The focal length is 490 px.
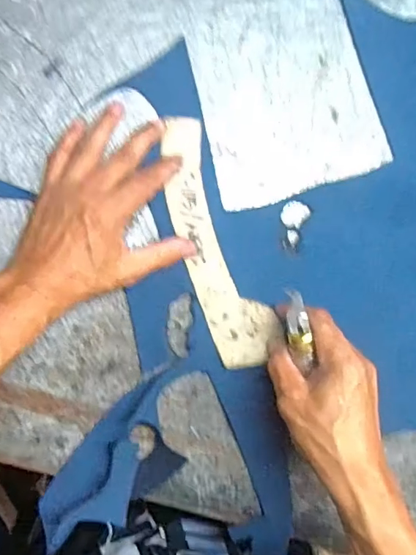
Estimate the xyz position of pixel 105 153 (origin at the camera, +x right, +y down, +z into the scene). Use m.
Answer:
(-0.079, -0.096, 0.380)

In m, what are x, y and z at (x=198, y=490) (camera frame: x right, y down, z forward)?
(-0.008, 0.178, 0.413)

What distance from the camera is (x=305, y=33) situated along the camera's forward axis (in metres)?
0.42

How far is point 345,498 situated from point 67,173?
0.988ft

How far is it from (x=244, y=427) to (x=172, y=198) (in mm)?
201

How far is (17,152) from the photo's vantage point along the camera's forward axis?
0.39 m

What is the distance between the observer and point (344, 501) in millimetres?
326

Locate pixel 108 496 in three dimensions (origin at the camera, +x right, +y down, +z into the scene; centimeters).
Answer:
(-7.9, 17.4, 39.1)

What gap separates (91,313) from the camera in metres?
0.40

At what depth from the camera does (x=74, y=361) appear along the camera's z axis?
0.40 metres

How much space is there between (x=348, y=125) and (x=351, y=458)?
0.27 m

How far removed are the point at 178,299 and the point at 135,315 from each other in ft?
0.12

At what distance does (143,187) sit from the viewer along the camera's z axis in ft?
1.23

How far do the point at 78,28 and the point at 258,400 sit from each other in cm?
33.7

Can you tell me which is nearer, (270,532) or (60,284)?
(60,284)

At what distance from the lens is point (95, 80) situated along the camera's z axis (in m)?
0.40

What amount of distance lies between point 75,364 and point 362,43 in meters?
0.36

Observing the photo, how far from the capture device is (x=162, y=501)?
40.6 cm

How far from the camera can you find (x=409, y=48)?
43.0cm
